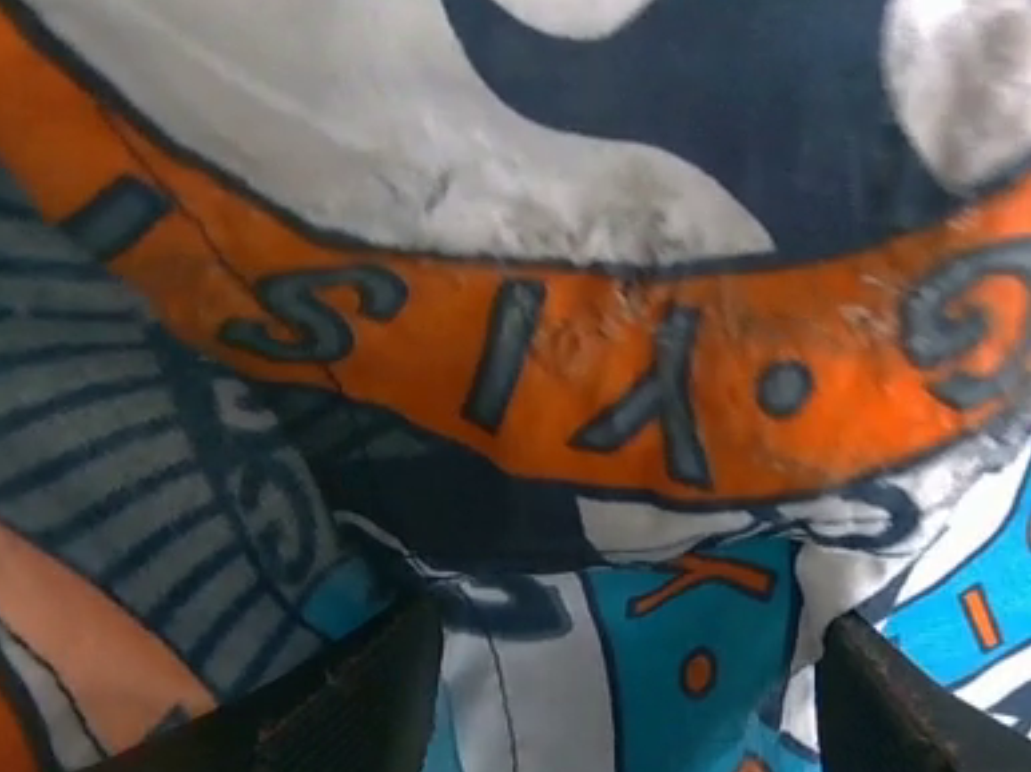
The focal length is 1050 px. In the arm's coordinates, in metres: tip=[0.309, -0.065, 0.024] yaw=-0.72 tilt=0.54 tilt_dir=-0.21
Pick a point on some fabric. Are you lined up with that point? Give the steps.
Fabric: at (671, 255)
Going straight down, the gripper lands at: (619, 615)
Offset right in the picture ≈ 0.006 m
Offset up in the picture ≈ 0.055 m
Picture right, in the arm's axes = (cos(yaw), sin(yaw)) = (cos(-0.72), sin(-0.72)) = (0.752, -0.659)
Picture up, in the arm's axes = (-sin(yaw), cos(yaw)) = (0.659, 0.752)
Move = offset right · picture right + offset up · picture up = 0.006 · (0.752, -0.659) + 0.055 · (0.659, 0.752) = (0.041, 0.037) m
Target = tip + move = (0.309, -0.065) + (0.041, 0.037) = (0.350, -0.028) m
Distance to move = √(0.041² + 0.037²) = 0.055 m
Lined up (within 0.02 m)? 0.055 ≥ 0.02, so no
